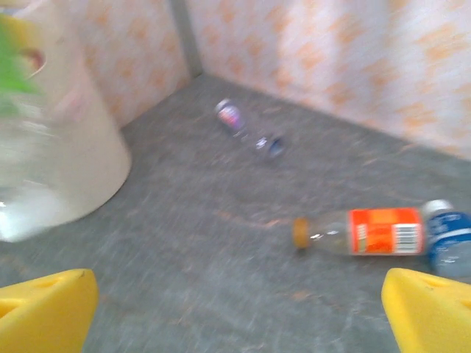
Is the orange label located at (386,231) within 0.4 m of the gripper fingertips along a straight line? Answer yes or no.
Yes
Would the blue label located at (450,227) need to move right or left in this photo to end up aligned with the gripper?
left
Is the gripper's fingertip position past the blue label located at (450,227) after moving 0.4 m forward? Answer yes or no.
Yes
